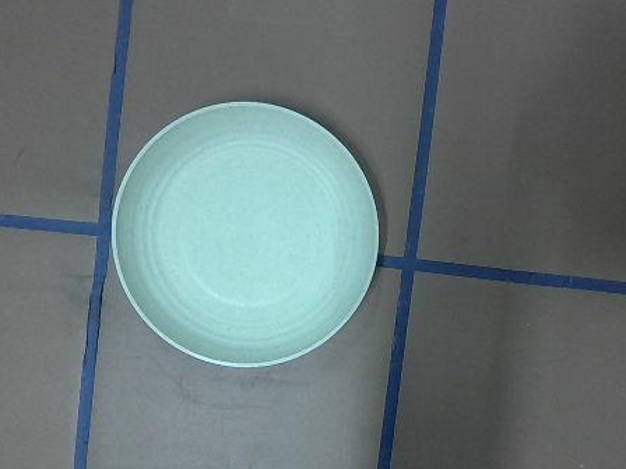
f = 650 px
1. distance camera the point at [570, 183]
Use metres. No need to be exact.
Roughly 0.50 m.
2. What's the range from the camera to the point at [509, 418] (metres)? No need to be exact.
I'd estimate 0.51 m.
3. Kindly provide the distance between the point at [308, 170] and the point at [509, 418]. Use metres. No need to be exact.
Approximately 0.26 m.
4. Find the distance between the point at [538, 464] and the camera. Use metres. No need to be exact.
0.50 m from the camera.
